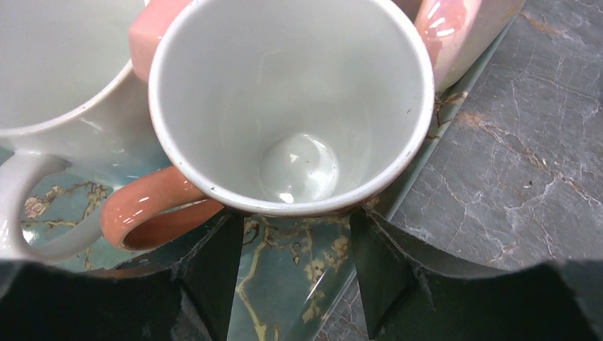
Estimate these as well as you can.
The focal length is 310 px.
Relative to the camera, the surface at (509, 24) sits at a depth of 22 centimetres.
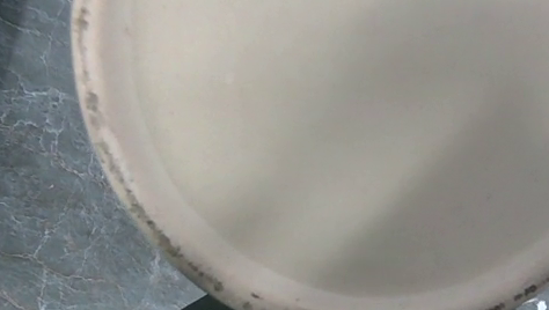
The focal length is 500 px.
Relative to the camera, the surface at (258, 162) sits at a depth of 6 centimetres.
